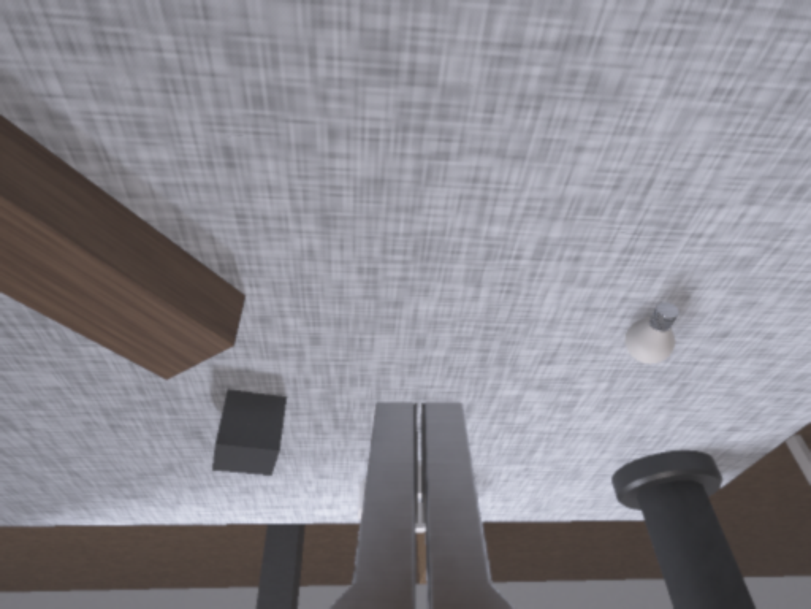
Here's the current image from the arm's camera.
1. Which would be closer to the fingertips, the block at <249, 433> or the block at <105, 265>?
The block at <105, 265>
2. Which side would I find the point at <298, 289> on relative to my fingers, left or right?
Left
3. So how far away from us is the bulb in this picture?
About 283mm
4. distance left right from fingers to the point at <244, 237>?
Left 81mm
5. What lateral correction lines the TCP up with the bulb?
Right 133mm
6. L/R offset to the point at <143, 114> from the tips?
Left 105mm
7. What is the depth gap between the gripper fingertips and the point at <143, 114>, along the approach direction only?
About 122mm
